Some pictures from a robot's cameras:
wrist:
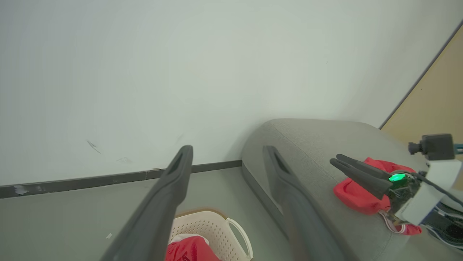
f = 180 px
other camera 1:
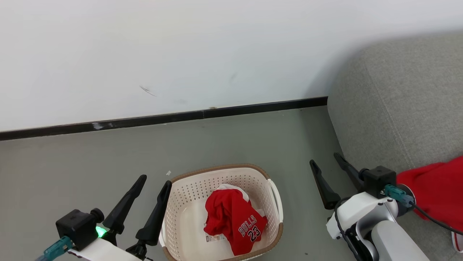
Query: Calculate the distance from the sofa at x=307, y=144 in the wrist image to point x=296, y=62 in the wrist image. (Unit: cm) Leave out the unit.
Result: 31.9
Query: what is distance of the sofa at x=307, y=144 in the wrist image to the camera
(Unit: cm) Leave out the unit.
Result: 59.0
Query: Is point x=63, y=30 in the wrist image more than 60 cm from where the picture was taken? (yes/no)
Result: no
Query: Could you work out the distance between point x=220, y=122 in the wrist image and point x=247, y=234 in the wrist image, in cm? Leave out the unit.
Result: 41.0
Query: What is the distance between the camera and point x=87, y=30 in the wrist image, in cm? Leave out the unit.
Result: 35.6
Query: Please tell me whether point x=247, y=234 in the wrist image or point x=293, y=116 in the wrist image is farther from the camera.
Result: point x=293, y=116 in the wrist image
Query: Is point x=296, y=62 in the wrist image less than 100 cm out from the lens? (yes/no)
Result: yes
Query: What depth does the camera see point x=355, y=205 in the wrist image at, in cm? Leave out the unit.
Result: 41.9
